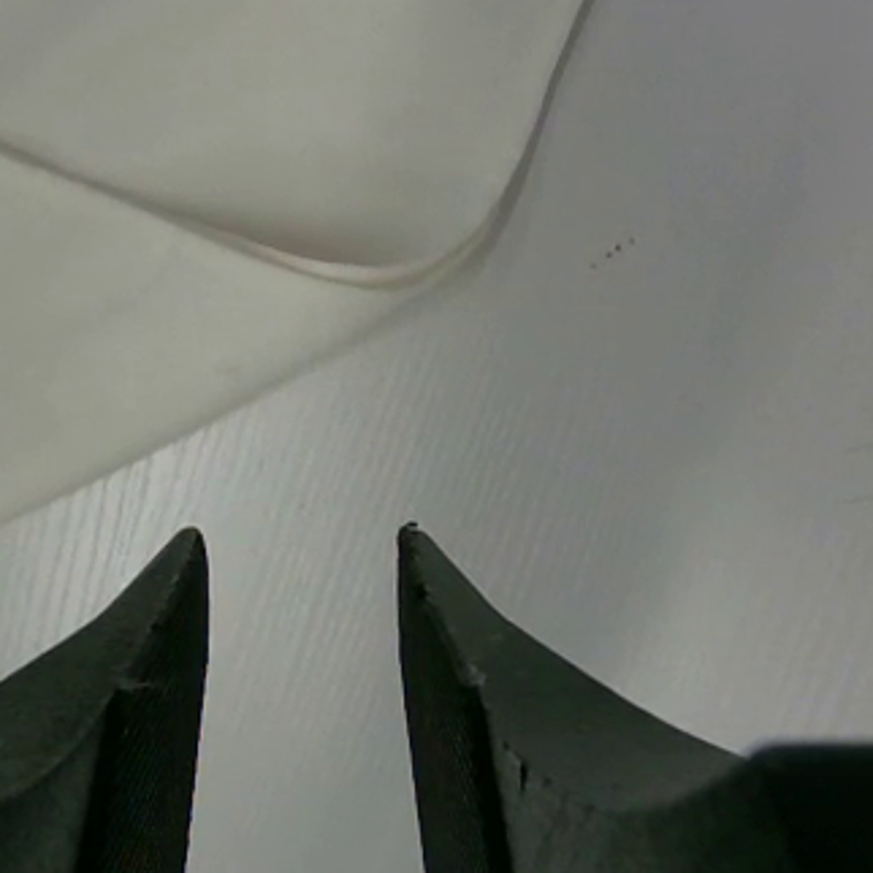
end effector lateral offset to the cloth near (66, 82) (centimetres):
left 7
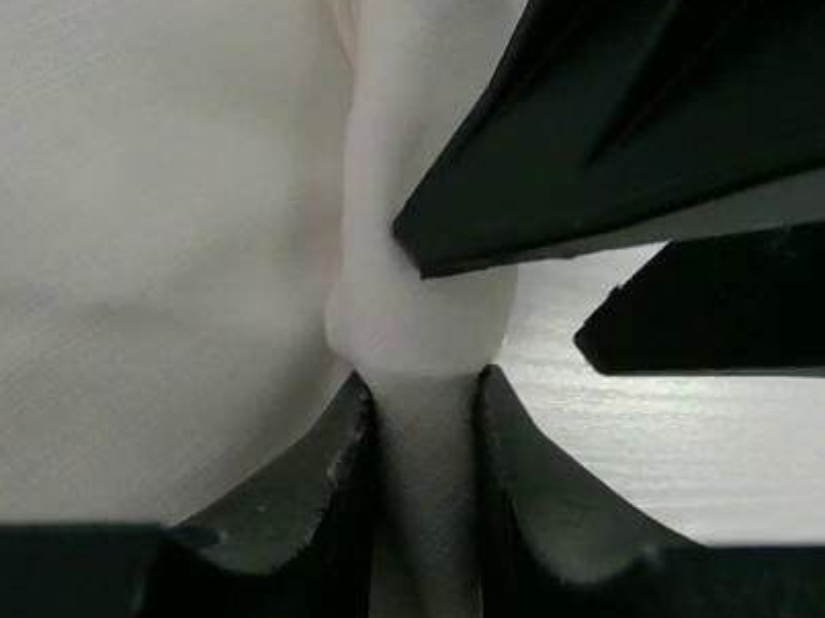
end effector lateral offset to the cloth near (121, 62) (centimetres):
left 5
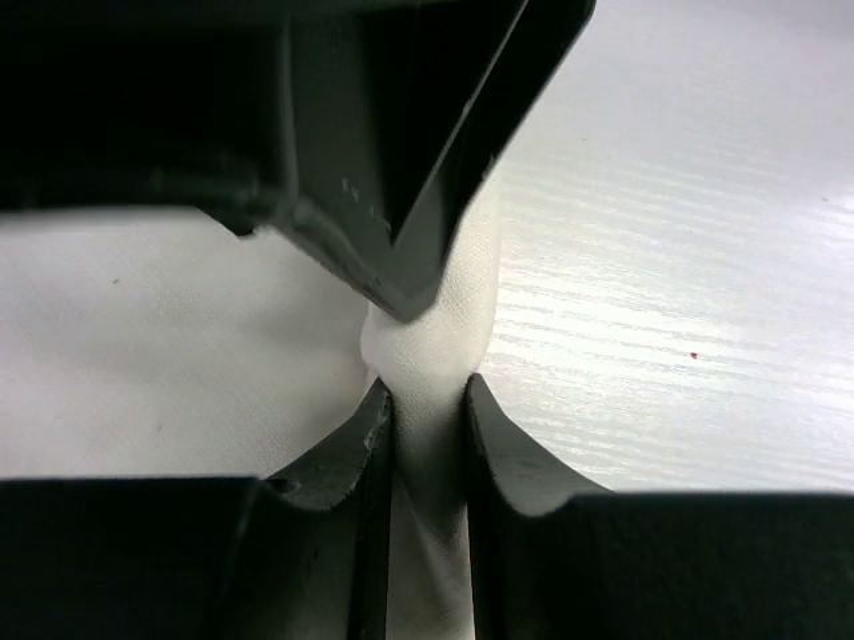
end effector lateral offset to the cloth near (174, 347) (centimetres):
left 8
